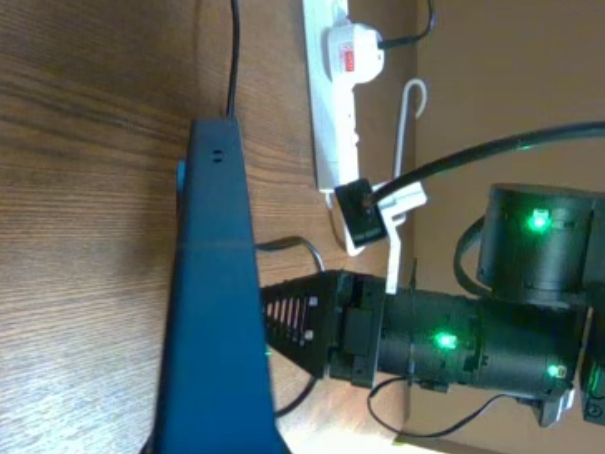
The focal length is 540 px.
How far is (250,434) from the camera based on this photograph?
6.6 cm

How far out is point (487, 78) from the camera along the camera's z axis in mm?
892

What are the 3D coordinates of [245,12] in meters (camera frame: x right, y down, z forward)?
(-0.044, -0.158, 0.401)

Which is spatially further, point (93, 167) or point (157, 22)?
point (157, 22)

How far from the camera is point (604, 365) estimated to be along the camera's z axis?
0.299 m

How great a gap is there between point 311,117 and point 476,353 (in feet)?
0.908

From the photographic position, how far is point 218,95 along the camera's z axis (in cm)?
37.0

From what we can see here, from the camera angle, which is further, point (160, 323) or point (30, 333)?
point (160, 323)

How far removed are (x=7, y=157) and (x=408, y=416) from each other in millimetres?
839

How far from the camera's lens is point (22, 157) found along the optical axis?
222 mm

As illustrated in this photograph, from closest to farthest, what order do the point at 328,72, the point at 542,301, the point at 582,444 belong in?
the point at 542,301 < the point at 328,72 < the point at 582,444

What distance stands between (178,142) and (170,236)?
0.059 meters

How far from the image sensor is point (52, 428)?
0.237m

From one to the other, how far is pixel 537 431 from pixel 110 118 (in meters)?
0.817

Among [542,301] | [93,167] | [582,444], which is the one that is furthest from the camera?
[582,444]

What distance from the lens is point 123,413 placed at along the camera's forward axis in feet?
0.925

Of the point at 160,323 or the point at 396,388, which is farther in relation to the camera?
the point at 396,388

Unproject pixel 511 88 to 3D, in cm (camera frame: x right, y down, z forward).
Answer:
(31.1, -20.9, 87.9)

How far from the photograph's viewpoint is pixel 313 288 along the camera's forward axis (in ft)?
1.115

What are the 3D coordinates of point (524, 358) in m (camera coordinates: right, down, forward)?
(0.124, 0.075, 0.326)

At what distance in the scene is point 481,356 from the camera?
12.95 inches

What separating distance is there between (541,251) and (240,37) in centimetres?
24.5

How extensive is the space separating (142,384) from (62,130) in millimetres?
148
